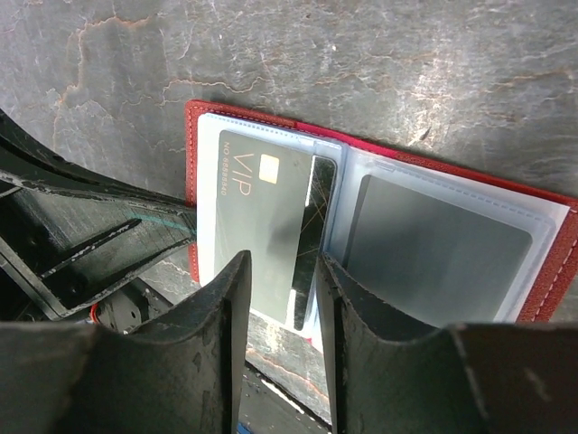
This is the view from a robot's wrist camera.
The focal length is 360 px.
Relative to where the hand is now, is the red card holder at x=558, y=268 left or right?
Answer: right
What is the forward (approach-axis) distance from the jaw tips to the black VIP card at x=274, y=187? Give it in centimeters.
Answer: 2.2
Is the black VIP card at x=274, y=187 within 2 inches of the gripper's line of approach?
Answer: Yes.
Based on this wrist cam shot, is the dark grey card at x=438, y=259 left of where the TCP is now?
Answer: No.
